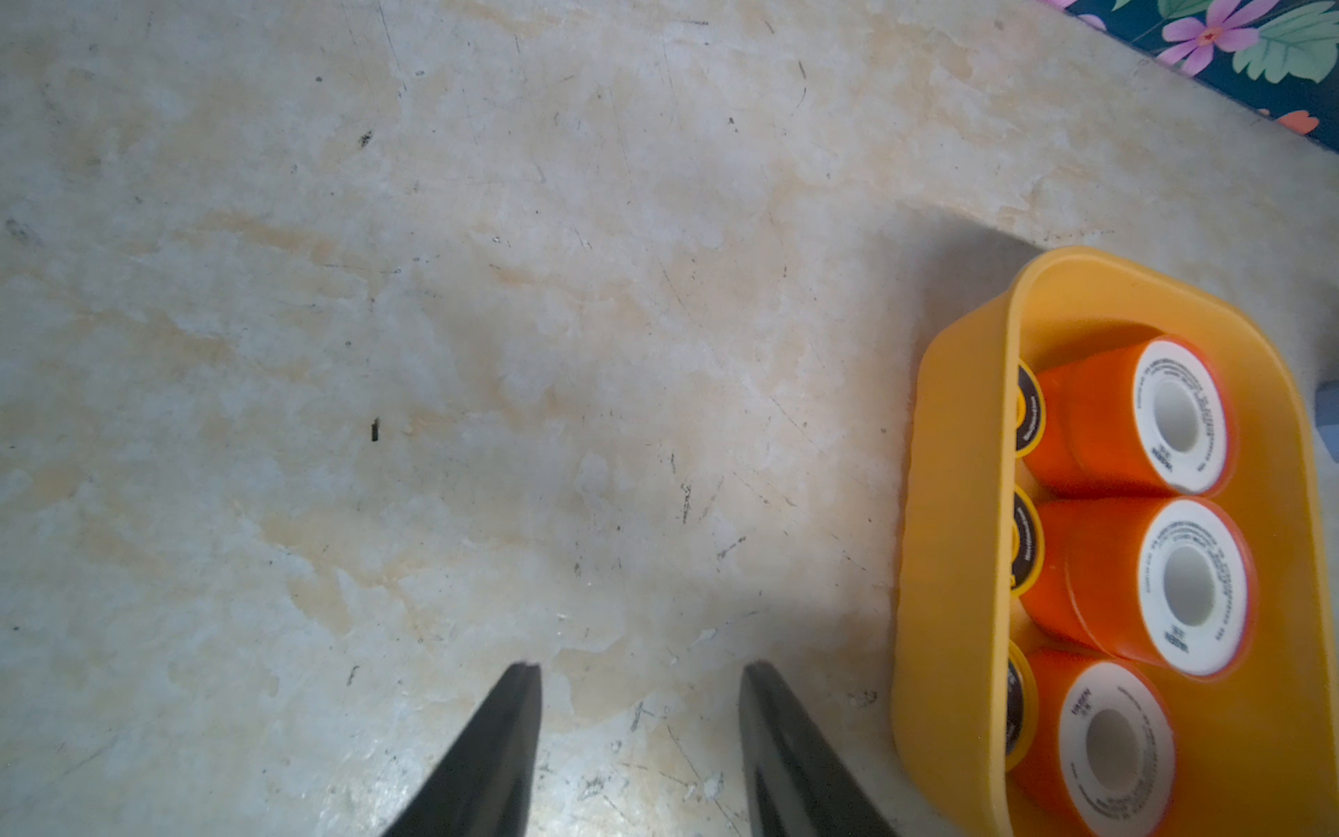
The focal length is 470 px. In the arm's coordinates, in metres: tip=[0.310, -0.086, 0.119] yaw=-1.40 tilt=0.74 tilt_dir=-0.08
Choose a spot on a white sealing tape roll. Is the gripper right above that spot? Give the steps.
White sealing tape roll: at (1178, 402)
Where the gripper would land: (593, 611)
Offset right in the picture ≈ 0.269 m
Offset up in the picture ≈ 0.085 m
Picture right, in the arm's axes = (cos(yaw), sin(yaw)) = (cos(-1.40), sin(-1.40)) = (0.170, -0.985)
Picture up, in the arm's axes = (-sin(yaw), cos(yaw)) = (0.985, 0.170)
Move = offset right × picture right + offset up × picture up = 0.269 × (0.170, -0.985) + 0.085 × (0.985, 0.170) = (0.129, -0.251) m
Goal = tip + move = (0.310, -0.086) + (0.129, -0.251) = (0.439, -0.337) m
Length of the move = √(0.129² + (-0.251)²) = 0.282 m
Lined up (within 0.02 m)? 0.282 ≥ 0.02, so no
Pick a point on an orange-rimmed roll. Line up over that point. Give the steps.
Orange-rimmed roll: at (1137, 437)
Where the gripper would land: (593, 611)
Offset right in the picture ≈ 0.231 m
Offset up in the picture ≈ 0.068 m
Picture right, in the arm's axes = (cos(yaw), sin(yaw)) = (cos(-1.40), sin(-1.40)) = (0.170, -0.985)
Picture up, in the arm's axes = (-sin(yaw), cos(yaw)) = (0.985, 0.170)
Move = offset right × picture right + offset up × picture up = 0.231 × (0.170, -0.985) + 0.068 × (0.985, 0.170) = (0.106, -0.216) m
Goal = tip + move = (0.310, -0.086) + (0.106, -0.216) = (0.416, -0.302) m
Length of the move = √(0.106² + (-0.216)²) = 0.241 m
Lined up already (within 0.02 m)? 0.241 ≥ 0.02, so no
